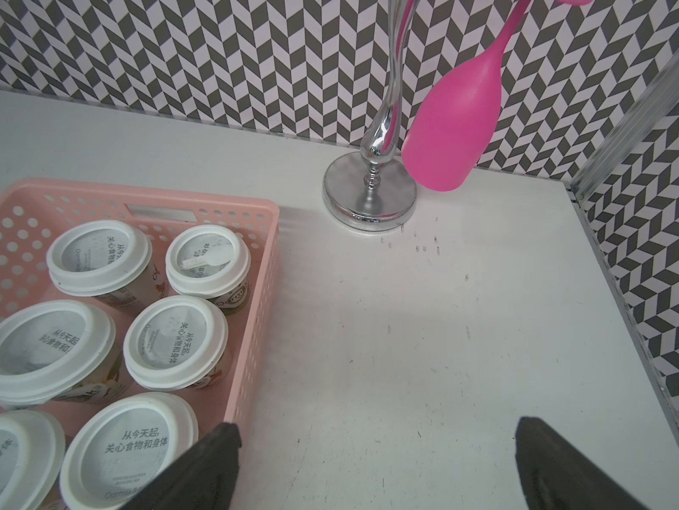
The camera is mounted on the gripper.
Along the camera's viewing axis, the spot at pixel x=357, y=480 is 25 centimetres out.
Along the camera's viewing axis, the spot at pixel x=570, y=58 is 41 centimetres out.
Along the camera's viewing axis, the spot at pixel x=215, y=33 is 43 centimetres out.
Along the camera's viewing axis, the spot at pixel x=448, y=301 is 36 centimetres out.
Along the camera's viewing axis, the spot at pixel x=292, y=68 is 45 centimetres out.
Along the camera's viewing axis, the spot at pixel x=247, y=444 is 26 centimetres out.
